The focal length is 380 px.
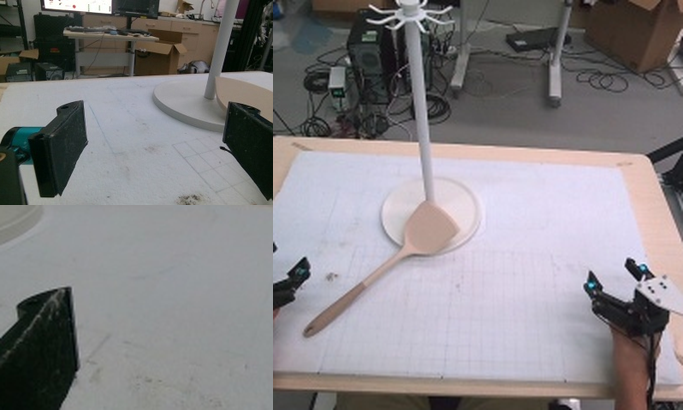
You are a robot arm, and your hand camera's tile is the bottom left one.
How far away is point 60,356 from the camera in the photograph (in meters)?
0.092

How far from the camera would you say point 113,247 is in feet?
1.032

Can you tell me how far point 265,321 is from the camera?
0.219 m

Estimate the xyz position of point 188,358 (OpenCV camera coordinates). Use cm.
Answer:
(2.7, 2.6, 19.6)

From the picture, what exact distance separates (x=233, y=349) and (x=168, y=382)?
0.139 ft

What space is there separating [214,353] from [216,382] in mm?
22

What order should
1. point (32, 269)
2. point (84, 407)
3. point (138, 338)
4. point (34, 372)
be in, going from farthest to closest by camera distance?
point (32, 269), point (138, 338), point (84, 407), point (34, 372)

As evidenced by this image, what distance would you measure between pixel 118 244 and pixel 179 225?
0.069 m

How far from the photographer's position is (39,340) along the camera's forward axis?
3.24 inches

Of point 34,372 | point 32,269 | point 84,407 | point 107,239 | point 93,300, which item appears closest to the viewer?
point 34,372

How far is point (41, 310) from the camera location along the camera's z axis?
84 millimetres

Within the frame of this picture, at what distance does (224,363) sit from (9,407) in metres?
0.139

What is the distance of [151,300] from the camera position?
0.244 m

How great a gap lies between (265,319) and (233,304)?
2.4 cm

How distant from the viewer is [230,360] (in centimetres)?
19.3

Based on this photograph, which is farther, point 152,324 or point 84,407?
point 152,324

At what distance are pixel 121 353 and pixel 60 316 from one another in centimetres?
11.1

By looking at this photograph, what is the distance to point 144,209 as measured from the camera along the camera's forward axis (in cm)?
39.3

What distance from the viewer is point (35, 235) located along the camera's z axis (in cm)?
34.1

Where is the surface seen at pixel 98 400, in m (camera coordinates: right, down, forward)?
(-0.016, 0.042, 0.176)

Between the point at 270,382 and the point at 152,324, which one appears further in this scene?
the point at 152,324

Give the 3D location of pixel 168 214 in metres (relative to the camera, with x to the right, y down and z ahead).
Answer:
(0.033, -0.093, 0.377)

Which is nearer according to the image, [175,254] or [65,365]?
[65,365]
